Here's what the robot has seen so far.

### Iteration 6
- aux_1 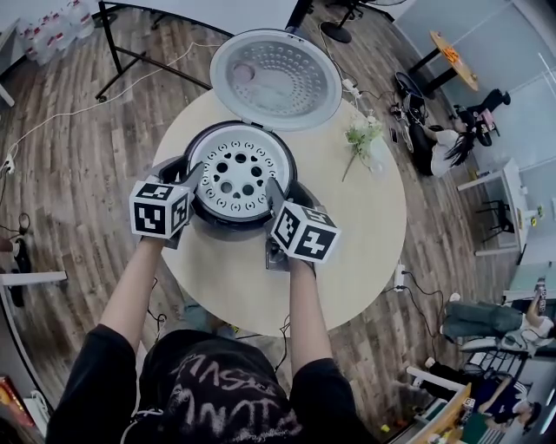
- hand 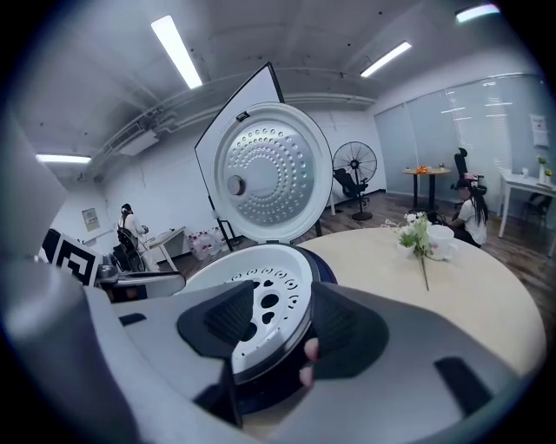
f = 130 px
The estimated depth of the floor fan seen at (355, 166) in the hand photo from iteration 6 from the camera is 208.4 centimetres.
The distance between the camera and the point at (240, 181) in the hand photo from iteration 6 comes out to 25.7 centimetres.

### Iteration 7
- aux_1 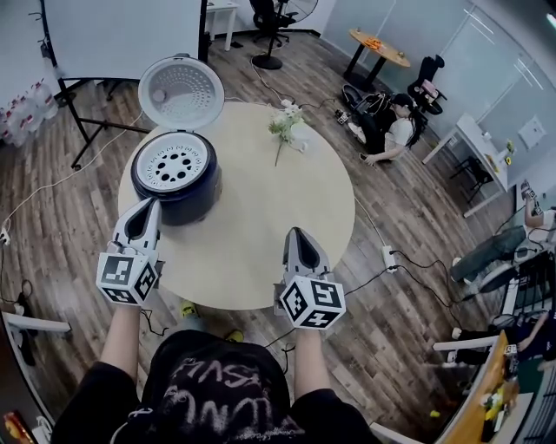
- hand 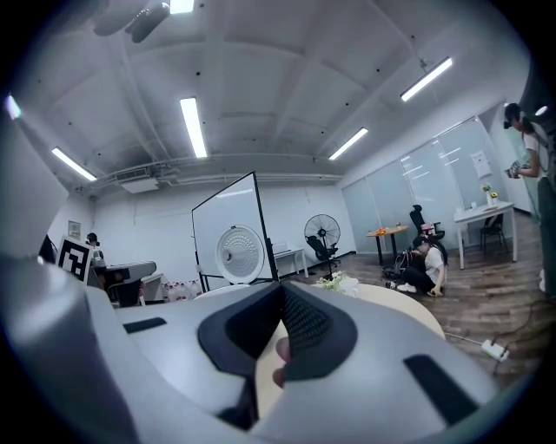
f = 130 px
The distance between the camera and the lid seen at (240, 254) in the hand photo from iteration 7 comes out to 55.7 centimetres.
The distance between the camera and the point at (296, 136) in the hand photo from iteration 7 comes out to 334.9 centimetres.
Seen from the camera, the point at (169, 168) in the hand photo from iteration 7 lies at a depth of 221.6 centimetres.
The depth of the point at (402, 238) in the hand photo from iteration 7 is 266.6 centimetres.
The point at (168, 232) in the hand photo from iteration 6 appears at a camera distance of 241.3 centimetres.
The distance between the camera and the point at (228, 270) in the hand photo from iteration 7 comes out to 56.4 centimetres.
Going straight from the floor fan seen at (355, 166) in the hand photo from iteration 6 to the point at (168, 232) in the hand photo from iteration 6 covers 411.2 centimetres.
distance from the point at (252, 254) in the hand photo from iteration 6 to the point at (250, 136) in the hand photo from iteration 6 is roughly 22.6 centimetres
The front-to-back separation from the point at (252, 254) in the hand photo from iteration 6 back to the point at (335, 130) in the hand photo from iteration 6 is 264.0 centimetres.
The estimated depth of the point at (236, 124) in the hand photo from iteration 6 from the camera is 21.8 centimetres.
